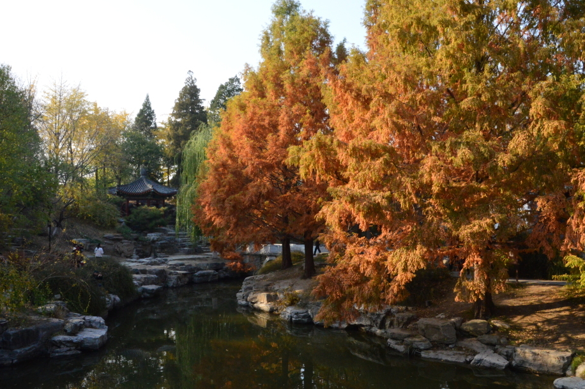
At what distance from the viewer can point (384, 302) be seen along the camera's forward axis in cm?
919

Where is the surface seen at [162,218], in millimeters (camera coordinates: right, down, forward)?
(-7622, 1424, 26183)

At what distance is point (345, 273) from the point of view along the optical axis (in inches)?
342

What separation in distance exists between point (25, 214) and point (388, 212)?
15.1 m

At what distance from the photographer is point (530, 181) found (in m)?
7.24

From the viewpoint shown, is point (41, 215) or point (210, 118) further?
point (210, 118)

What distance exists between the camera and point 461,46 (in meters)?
7.85

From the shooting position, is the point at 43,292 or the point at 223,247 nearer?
the point at 43,292

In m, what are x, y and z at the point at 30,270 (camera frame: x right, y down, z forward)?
(-5.72, 1.66, 9.67)

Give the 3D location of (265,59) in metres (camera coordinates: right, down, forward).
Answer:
(-0.86, -4.25, 14.13)

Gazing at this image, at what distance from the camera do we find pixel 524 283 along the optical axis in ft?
33.7

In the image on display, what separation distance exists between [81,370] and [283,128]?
23.9ft

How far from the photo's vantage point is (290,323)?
1153 centimetres

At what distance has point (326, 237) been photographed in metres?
8.78

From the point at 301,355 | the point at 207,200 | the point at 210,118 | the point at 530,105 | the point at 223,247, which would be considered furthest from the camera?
the point at 210,118

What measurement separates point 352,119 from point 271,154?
3.59 m

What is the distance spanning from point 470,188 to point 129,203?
84.5 ft

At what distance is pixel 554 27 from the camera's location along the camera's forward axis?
7686 mm

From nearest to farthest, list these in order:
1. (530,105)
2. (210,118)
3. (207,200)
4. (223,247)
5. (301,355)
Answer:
(530,105) → (301,355) → (207,200) → (223,247) → (210,118)

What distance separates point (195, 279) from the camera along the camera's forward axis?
18.9 metres

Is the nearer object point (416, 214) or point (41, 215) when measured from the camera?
point (416, 214)

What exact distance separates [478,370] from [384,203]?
11.0 feet

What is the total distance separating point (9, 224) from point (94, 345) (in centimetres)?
571
